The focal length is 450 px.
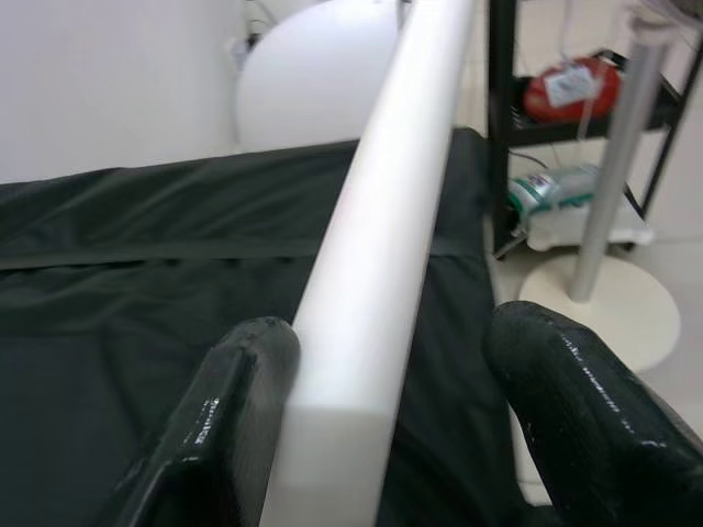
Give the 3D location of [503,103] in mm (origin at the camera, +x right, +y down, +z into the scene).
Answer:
(253, -291, 795)

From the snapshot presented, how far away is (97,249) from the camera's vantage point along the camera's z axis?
23.2 centimetres

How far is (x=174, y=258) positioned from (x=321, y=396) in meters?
0.146

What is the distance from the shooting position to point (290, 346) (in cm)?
9.8

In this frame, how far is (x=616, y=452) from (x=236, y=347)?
0.194ft

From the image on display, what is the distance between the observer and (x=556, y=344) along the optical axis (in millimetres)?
73

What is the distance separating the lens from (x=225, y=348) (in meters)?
0.078

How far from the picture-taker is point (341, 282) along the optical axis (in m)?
0.118

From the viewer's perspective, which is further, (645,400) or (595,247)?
(595,247)

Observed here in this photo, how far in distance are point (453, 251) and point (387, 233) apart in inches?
3.00

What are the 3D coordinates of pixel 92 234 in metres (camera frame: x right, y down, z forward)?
(-0.149, -0.018, 0.243)

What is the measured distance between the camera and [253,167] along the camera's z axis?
264mm

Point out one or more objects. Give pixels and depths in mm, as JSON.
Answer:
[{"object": "rod", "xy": [385, 243], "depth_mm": 127}]

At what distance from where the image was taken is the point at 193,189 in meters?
0.259

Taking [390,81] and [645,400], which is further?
[390,81]

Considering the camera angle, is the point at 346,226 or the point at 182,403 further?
the point at 346,226

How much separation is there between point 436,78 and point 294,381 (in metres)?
0.134

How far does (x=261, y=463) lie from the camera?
2.95 inches
